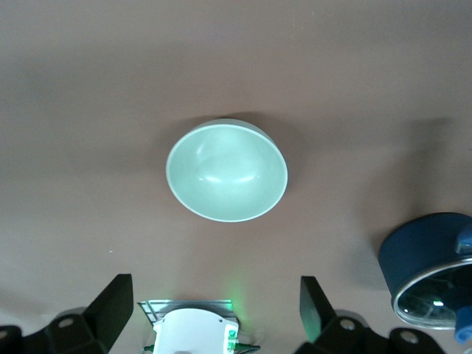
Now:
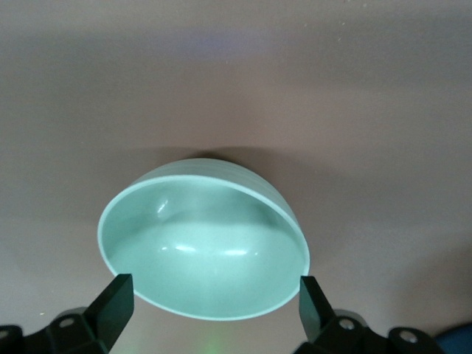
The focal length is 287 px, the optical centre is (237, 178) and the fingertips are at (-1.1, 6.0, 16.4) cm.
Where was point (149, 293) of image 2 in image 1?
[195, 208]
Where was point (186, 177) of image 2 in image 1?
[214, 126]
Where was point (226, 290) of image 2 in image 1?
[241, 203]
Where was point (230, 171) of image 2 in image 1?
[239, 122]
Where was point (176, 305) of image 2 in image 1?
[211, 214]
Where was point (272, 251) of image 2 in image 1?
[267, 176]
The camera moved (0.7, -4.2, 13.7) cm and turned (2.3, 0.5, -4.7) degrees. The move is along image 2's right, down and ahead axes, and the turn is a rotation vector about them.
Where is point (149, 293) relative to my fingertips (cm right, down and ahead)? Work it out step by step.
In image 1: (195, 208)
Lens distortion: small
With the camera's turn undone = (195, 208) rotated by (-2.3, -0.5, 4.7) degrees = (189, 216)
Parallax in y = 216 - 293 = -77 px
Pixels from centre = 216 - 178 = 38 px
Depth = (focal length * move down - pixels from centre * move ahead) / parallax = (287 * (-4.2) - 38 * 13.7) / (-77) = (-1205.4 - 520.6) / (-77) = -1726 / (-77) = 22.4 cm
Right of the camera ≈ -7.0 cm
Down from the camera ≈ 9.2 cm
Offset = (right, down, depth) - fingertips = (-7.0, 9.2, 22.4) - (-1.1, 6.0, 16.4) = (-5.9, 3.2, 6.0) cm
Is that point where the fingertips would close? no
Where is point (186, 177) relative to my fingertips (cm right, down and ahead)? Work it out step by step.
In image 1: (214, 126)
Lens distortion: small
With the camera's turn undone = (214, 126) rotated by (-2.3, -0.5, 4.7) degrees = (215, 136)
Parallax in y = 136 - 177 = -41 px
Pixels from centre = 136 - 178 = -42 px
Depth = (focal length * move down - pixels from centre * move ahead) / parallax = (287 * (-4.2) - (-42) * 13.7) / (-41) = (-1205.4 - (-575.4)) / (-41) = -630 / (-41) = 15.4 cm
Right of the camera = (x - centre x) * depth / focal length = (186 - 237) * 15.4 / 287 = -2.7 cm
Down from the camera = (y - centre y) * depth / focal length = (177 - 178) * 15.4 / 287 = -0.1 cm
Offset = (right, down, depth) - fingertips = (-2.7, -0.1, 15.4) - (-1.1, 6.0, 16.4) = (-1.6, -6.1, -1.0) cm
Is that point where the fingertips would close? no
